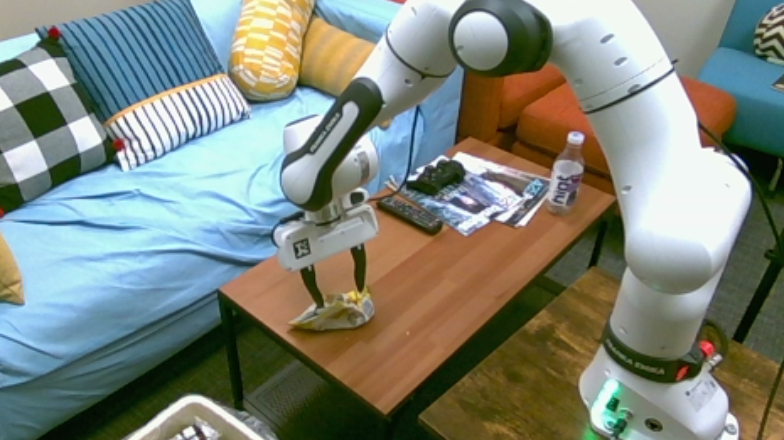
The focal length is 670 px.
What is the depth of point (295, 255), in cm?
117.6
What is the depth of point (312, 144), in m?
0.999
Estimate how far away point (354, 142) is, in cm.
96.6
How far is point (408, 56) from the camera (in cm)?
90.2
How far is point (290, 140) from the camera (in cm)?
113.4
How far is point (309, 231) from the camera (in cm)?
118.3
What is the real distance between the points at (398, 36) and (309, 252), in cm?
44.1
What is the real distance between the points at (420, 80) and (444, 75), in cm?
3.5
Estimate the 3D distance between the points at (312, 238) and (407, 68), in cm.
39.9
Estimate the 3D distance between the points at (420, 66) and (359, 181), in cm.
24.5
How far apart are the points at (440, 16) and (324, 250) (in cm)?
49.9
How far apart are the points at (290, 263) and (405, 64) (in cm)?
43.2
